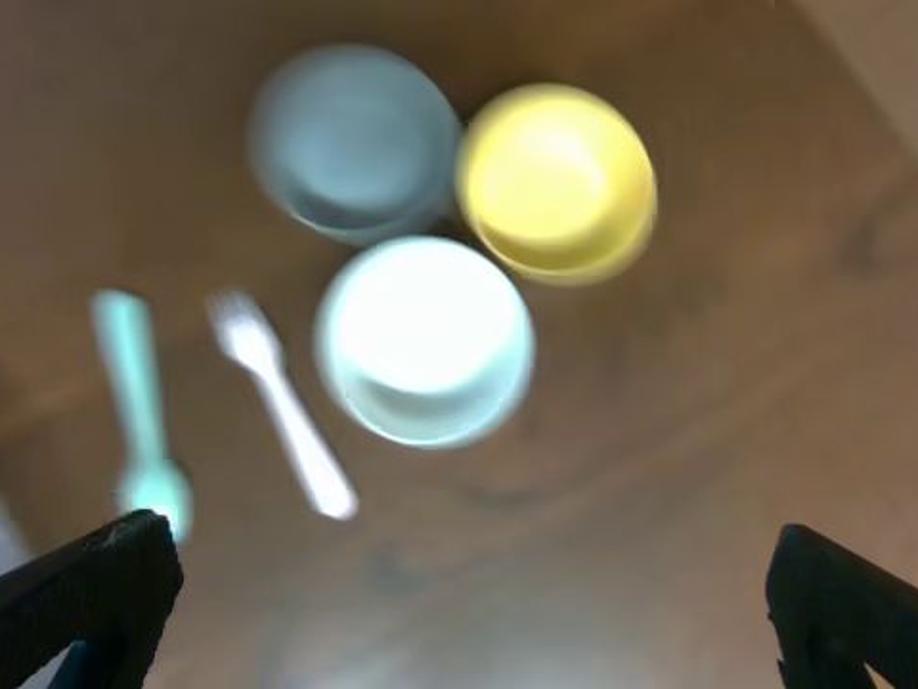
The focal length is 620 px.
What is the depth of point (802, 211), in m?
0.436
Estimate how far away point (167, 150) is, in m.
0.422
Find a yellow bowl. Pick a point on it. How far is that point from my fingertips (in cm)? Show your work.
Where the fingertips would meet: at (461, 570), depth ≈ 9.5 cm
Yellow bowl: at (555, 177), depth ≈ 42.2 cm
Forward = object depth − fingertip depth = 42.2 − 9.5 = 32.7 cm
Right of the fingertips ≈ 6.3 cm
Down from the fingertips ≈ -14.7 cm
Distance = √(forward² + right² + down²) = √(32.7² + 6.3² + (-14.7)²) = 36.4 cm
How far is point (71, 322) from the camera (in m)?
0.402
